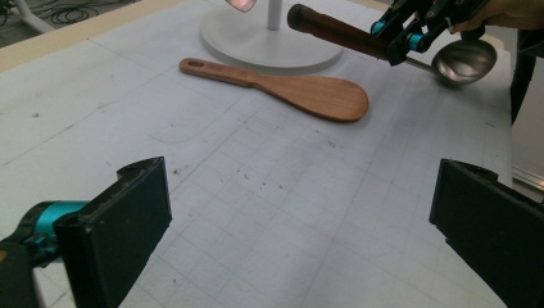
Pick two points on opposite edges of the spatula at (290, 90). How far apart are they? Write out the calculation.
True size ≈ 21.8 cm
Opposite edges: (179, 68), (367, 106)
Apparent size = √((367 − 179)² + (106 − 68)²) = 192 px
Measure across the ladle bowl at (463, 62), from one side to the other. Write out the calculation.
True size ≈ 5.7 cm
Opposite edges: (452, 43), (477, 80)
Apparent size = √((477 − 452)² + (80 − 43)²) = 45 px
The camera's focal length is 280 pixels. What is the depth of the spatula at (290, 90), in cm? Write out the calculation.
Depth = focal length × true size ÷ apparent size = 280 × 21.8 ÷ 192 = 31.8 cm
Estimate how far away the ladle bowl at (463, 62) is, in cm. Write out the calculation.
Depth = focal length × true size ÷ apparent size = 280 × 5.7 ÷ 45 = 35.5 cm
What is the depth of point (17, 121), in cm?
25.4
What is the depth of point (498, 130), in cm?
31.1
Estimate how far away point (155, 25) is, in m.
0.40
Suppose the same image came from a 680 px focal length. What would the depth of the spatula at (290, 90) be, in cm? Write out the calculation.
Depth = focal length × true size ÷ apparent size = 680 × 21.8 ÷ 192 = 77.2 cm
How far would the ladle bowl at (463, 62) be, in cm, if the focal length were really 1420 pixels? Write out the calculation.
Depth = focal length × true size ÷ apparent size = 1420 × 5.7 ÷ 45 = 179.9 cm
